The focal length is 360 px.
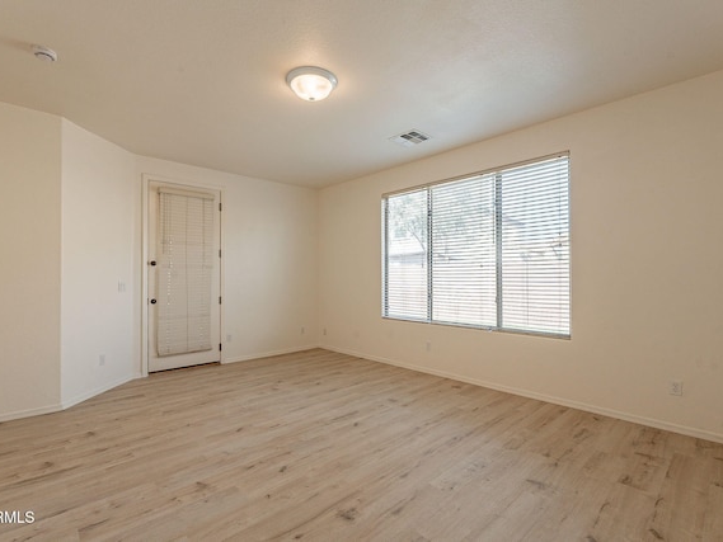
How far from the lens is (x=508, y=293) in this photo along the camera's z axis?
13.1 feet

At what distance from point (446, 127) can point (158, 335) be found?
4.41m

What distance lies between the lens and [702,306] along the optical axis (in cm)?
287

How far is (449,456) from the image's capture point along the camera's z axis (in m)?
2.54

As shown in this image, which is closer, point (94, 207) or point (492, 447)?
point (492, 447)

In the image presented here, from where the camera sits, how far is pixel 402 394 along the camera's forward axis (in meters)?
3.88

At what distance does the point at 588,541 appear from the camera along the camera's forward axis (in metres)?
1.73

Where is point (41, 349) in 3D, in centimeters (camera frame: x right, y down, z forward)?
(-301, 74, 323)

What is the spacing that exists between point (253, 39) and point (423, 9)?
3.60 ft

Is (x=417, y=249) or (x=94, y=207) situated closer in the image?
(x=94, y=207)

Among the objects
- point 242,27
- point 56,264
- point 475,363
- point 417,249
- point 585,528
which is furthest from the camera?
point 417,249

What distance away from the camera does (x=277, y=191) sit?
19.4 ft

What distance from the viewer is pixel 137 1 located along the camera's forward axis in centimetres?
196

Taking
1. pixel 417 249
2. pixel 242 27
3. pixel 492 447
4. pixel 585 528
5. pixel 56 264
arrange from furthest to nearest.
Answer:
pixel 417 249, pixel 56 264, pixel 492 447, pixel 242 27, pixel 585 528

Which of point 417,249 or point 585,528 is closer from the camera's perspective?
point 585,528

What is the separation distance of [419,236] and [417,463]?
311 cm

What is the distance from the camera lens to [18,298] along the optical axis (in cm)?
311

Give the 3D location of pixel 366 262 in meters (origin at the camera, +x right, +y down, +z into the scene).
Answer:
(0.07, -0.14, 5.58)

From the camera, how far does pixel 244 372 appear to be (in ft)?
15.4

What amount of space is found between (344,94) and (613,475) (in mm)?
3387

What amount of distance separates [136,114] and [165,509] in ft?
10.9

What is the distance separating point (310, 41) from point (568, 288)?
3155 millimetres

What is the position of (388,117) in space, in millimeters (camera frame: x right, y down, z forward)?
(257, -1515, 3507)
